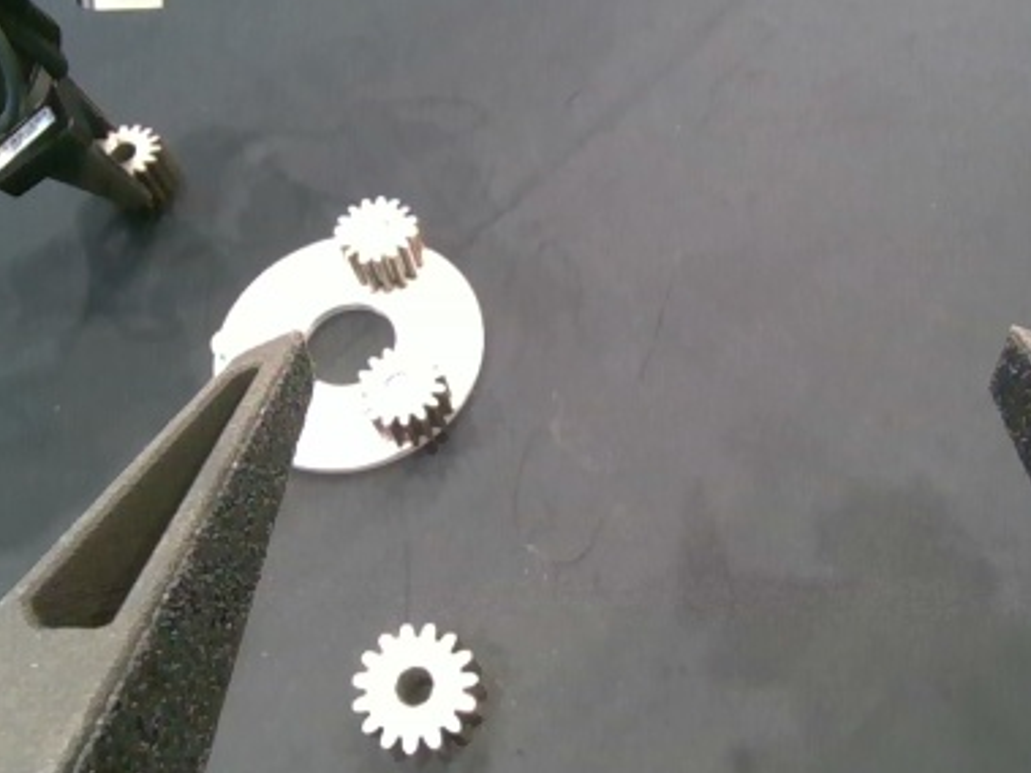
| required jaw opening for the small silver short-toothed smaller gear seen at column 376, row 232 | 4 cm |
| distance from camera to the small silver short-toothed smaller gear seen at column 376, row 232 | 45 cm |
